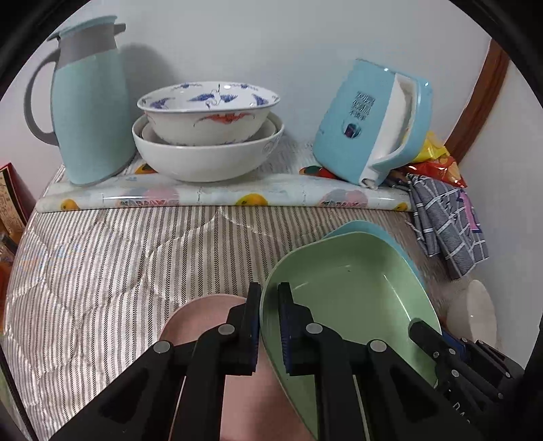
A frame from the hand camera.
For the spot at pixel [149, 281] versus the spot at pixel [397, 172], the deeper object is the spot at pixel [397, 172].
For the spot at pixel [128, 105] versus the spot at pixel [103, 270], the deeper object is the spot at pixel [128, 105].
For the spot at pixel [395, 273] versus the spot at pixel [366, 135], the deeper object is the spot at pixel [366, 135].
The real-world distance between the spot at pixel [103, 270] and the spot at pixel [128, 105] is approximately 227 mm.
